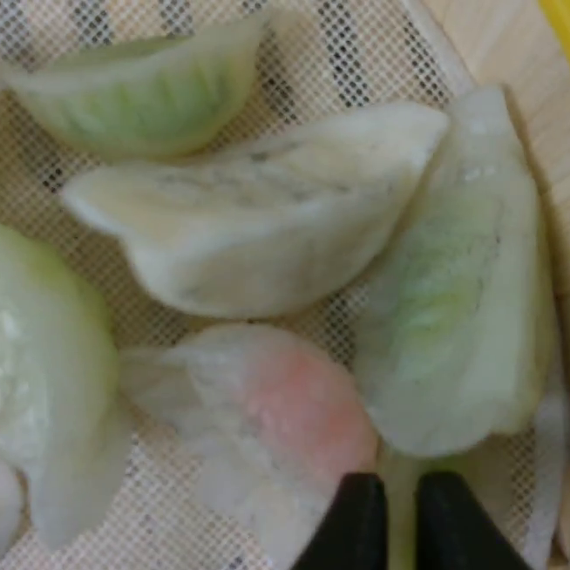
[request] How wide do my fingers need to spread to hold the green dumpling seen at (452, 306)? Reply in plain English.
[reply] Approximately 1.1 inches.
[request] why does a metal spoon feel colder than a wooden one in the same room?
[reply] metal conducts heat away from your hand faster than wood does.
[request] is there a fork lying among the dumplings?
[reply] no, there's no fork among the dumplings.
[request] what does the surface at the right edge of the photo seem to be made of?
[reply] light-coloured wood
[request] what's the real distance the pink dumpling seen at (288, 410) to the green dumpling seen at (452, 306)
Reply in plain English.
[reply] Best guess: 1.2 inches.
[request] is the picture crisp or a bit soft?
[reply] it's a bit soft and blurry, without much fine detail.
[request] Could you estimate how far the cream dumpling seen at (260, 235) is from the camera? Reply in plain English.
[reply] Depth: 4.4 inches.
